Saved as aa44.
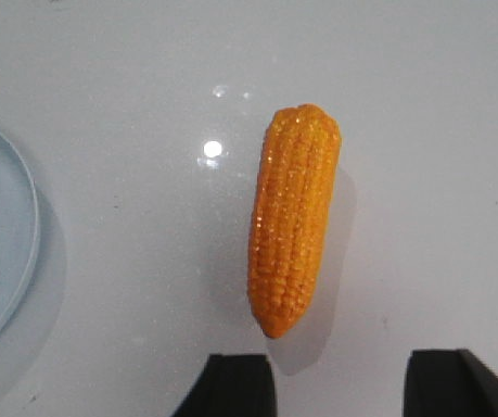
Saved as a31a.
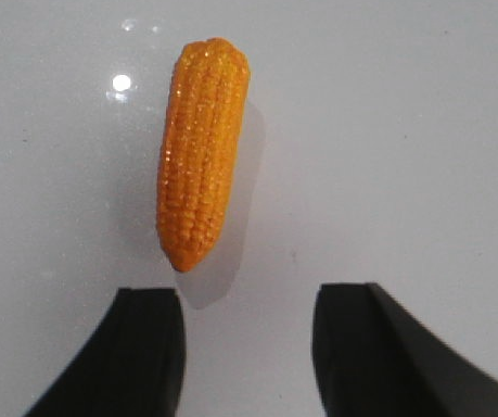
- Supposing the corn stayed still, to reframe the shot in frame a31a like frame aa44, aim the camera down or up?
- Up.
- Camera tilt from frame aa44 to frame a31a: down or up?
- Down.
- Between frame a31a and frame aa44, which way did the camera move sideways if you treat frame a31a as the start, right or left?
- Left.
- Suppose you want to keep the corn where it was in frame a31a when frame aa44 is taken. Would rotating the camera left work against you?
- Yes.
